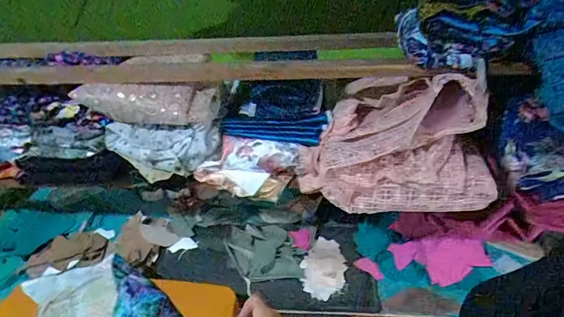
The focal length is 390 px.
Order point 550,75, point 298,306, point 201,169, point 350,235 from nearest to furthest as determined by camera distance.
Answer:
point 550,75 → point 201,169 → point 298,306 → point 350,235

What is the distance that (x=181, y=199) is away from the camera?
1.089m

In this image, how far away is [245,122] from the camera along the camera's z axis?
0.726 m

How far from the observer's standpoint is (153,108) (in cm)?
66.2

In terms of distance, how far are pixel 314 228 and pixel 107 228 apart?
561 mm

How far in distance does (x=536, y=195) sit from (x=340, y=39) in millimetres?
443

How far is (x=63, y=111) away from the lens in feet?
2.440

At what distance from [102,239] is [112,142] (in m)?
0.401

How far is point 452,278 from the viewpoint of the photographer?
836mm

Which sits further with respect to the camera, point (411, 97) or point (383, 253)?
point (383, 253)

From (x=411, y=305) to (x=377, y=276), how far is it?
3.60 inches

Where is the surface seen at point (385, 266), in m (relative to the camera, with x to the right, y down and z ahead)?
(0.234, 0.245, 0.875)

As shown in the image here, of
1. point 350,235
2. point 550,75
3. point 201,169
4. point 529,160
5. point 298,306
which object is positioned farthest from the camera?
point 350,235

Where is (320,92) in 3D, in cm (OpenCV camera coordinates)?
(6.8, -11.8, 68.9)

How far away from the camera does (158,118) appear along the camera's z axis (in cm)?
67.4

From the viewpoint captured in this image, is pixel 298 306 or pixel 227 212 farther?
pixel 227 212

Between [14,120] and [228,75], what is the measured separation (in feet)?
1.376

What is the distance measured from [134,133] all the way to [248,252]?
379mm

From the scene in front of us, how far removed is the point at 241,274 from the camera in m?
0.873

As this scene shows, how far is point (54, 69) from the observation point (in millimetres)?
664

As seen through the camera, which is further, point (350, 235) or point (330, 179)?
point (350, 235)

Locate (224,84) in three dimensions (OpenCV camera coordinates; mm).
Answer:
(-104, -134, 700)

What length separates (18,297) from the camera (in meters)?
0.744
